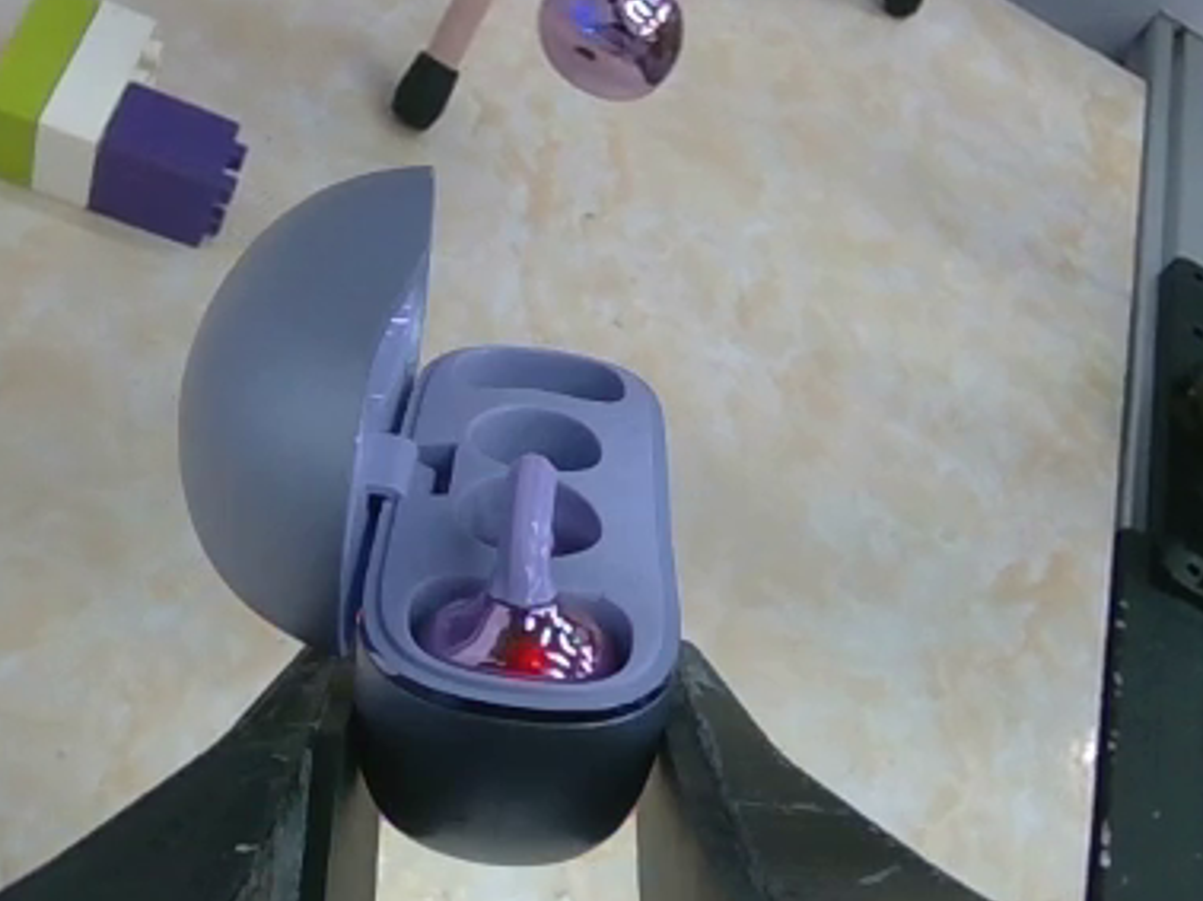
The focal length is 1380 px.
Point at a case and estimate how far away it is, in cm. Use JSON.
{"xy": [294, 402], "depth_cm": 10.6}
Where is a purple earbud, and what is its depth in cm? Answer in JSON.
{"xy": [615, 20], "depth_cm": 16.4}
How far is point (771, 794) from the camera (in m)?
0.10
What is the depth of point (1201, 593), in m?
0.54
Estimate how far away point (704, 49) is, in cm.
62.3
